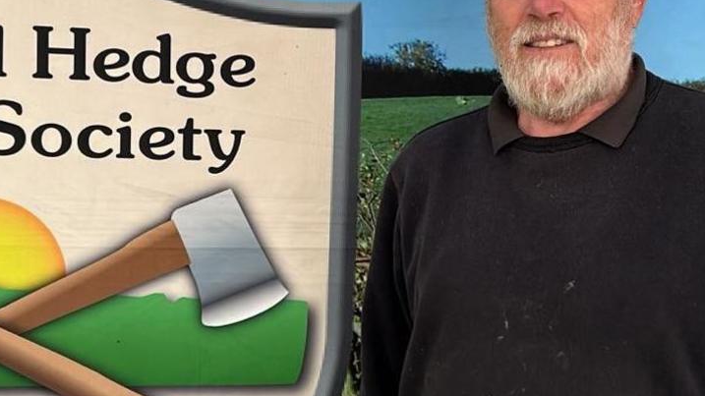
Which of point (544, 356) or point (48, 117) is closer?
point (544, 356)

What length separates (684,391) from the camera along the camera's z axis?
1.38 meters

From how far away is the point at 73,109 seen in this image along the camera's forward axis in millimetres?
1735

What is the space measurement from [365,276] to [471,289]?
430 millimetres

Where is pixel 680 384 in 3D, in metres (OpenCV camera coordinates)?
(0.42, 0.24, 1.38)

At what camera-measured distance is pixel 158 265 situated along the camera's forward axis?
1781mm

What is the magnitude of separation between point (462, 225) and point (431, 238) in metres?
0.06

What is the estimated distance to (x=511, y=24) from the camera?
1551 millimetres

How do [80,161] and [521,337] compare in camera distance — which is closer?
[521,337]

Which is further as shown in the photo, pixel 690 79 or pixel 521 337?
pixel 690 79

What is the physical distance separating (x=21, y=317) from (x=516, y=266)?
83 cm

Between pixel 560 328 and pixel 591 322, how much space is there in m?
0.04

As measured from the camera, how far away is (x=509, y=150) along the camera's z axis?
153 cm

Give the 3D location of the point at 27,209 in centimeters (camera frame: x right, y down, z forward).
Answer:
(-54, 2, 173)

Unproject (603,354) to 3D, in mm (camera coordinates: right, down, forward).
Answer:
(326, 203, 1394)

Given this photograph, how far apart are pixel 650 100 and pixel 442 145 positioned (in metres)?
0.31

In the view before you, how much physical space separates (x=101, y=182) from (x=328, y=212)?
39cm

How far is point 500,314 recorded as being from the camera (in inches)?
56.7

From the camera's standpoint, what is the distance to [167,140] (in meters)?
1.77

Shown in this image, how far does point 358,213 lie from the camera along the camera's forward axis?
1.87 metres

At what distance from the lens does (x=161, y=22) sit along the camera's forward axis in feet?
5.78
